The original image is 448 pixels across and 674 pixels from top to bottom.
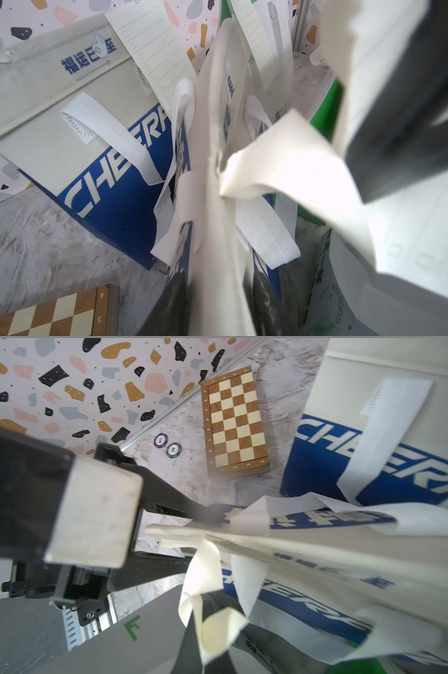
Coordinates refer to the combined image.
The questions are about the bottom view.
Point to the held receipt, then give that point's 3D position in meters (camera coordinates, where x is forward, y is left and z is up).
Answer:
[214, 631], at (0.073, 0.004, -0.045)

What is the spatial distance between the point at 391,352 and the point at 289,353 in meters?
0.405

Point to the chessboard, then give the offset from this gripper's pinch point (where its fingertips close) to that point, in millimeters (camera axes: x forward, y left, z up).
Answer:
[235, 422], offset (303, -31, 213)

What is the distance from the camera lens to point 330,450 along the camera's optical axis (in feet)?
0.682

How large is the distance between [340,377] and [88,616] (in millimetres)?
527

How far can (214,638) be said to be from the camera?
0.070m

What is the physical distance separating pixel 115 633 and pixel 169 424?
1.452 feet

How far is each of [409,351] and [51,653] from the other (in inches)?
26.01

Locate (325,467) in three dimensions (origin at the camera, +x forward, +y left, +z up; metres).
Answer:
(0.225, -0.112, 0.041)

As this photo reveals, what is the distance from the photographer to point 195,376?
53.3 cm

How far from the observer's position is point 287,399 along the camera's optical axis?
1.391 feet

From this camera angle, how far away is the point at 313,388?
175mm

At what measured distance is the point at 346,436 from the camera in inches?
7.42

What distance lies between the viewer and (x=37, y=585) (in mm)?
282

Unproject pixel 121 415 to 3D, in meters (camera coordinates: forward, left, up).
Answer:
(0.494, 0.289, 0.236)

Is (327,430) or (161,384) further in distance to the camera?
(161,384)

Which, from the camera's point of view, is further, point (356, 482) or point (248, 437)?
point (248, 437)

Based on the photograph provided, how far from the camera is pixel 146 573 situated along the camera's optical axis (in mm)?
119

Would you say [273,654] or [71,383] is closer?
[273,654]
